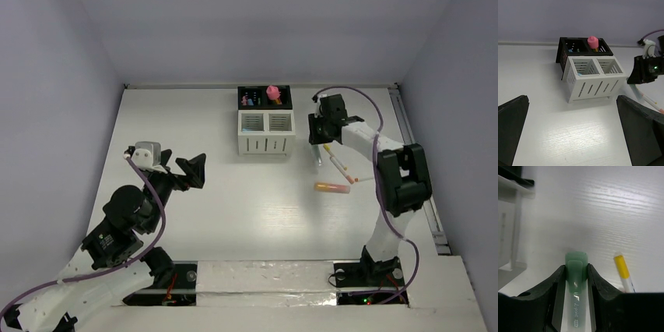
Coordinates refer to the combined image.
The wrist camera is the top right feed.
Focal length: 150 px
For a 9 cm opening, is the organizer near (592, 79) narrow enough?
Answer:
no
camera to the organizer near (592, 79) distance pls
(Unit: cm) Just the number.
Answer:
46.4
